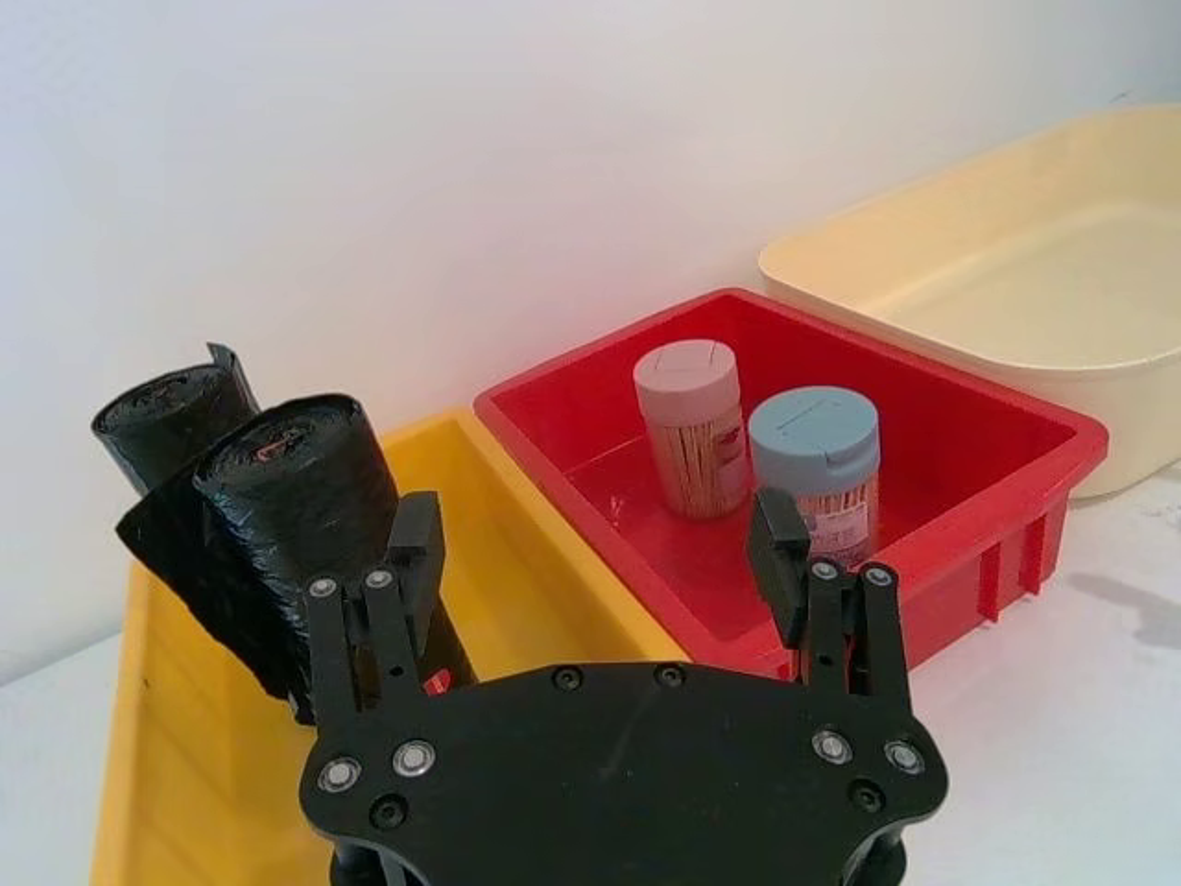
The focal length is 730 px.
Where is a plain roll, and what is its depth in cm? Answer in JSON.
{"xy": [168, 416], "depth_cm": 24.9}
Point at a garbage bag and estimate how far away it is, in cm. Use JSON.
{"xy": [298, 488], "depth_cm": 18.9}
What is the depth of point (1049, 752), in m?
0.269
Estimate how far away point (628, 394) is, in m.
0.476
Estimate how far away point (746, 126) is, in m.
0.504
